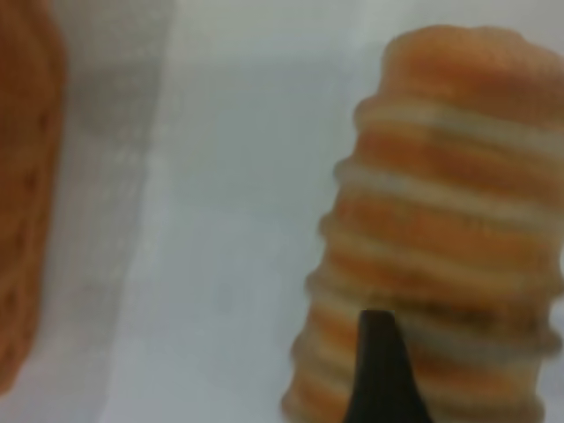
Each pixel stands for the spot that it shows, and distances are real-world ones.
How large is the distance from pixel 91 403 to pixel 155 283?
0.168 ft

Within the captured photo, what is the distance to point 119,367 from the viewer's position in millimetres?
190

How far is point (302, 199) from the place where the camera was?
17.4 cm

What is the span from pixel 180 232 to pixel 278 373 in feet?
0.190

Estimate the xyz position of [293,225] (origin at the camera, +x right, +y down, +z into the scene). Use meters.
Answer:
(0.005, 0.003, 0.175)

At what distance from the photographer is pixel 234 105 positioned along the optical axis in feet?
0.578

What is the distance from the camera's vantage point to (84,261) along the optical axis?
0.641 ft

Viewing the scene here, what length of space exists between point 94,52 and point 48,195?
0.178 feet

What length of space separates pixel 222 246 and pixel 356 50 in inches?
2.99

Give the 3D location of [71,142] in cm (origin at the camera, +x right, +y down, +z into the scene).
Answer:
(-7.5, -2.7, 19.6)

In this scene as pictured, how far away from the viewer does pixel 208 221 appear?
18.0cm

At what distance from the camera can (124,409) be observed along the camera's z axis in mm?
190

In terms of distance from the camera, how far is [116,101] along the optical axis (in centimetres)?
19.0

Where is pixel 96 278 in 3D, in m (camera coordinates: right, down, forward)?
(-0.065, 0.023, 0.195)

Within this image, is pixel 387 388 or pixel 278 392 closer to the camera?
pixel 387 388

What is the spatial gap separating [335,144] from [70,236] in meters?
0.102

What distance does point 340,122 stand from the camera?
17.1 cm

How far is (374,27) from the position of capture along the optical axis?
167mm

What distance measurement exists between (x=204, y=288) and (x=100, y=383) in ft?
0.176

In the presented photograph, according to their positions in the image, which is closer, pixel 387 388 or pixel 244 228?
pixel 387 388
